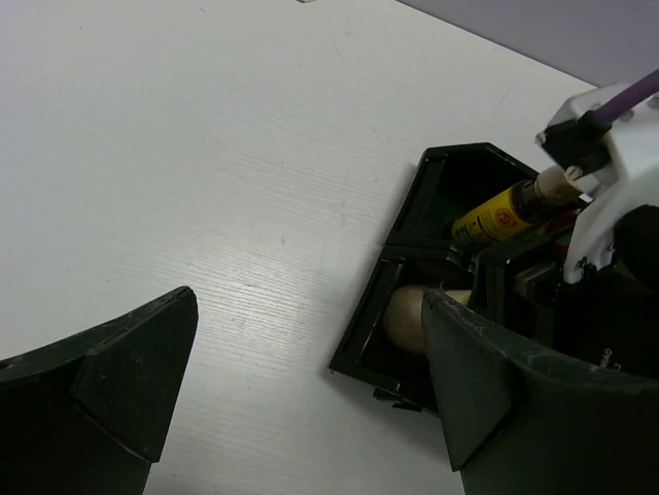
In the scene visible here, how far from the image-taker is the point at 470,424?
0.10 meters

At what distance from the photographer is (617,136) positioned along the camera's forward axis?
0.505 ft

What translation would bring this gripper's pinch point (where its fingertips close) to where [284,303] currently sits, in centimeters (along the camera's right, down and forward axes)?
(-2.7, 3.0, 21.0)

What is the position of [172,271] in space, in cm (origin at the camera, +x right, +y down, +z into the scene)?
(-12.7, 1.7, 34.5)

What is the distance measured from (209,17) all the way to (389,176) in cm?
26.0

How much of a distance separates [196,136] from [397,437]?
1.087ft

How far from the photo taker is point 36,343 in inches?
11.98

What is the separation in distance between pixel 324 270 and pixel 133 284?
0.17 meters

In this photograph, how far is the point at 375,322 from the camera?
0.33 m

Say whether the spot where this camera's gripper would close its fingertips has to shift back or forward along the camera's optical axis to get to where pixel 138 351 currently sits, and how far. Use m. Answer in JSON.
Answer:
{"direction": "back", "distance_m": 0.045}

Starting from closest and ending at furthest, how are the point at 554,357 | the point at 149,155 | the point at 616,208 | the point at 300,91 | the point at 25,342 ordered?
the point at 554,357 < the point at 616,208 < the point at 25,342 < the point at 149,155 < the point at 300,91

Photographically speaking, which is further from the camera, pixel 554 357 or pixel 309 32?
pixel 309 32

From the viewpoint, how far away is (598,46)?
0.51 metres

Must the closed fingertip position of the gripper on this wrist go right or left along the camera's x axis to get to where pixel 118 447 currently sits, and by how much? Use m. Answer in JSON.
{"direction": "left", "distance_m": 0.043}

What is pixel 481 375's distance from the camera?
9.2 centimetres

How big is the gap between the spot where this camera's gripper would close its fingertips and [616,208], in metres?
0.13

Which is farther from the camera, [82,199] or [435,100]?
[435,100]

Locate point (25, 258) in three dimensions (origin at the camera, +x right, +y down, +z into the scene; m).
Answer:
(-0.237, 0.006, 0.320)

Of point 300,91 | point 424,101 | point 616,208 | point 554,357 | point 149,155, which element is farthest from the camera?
point 424,101

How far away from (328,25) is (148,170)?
27.2 cm

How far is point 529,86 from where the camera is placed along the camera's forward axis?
52.0cm

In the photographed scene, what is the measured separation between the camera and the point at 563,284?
173mm

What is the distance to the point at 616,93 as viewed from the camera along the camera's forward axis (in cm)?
16.1

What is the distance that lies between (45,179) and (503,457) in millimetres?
391

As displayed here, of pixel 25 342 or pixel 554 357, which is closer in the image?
pixel 554 357

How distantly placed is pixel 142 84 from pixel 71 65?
0.07 m

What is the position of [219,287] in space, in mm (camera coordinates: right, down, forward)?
(-88, 31, 350)
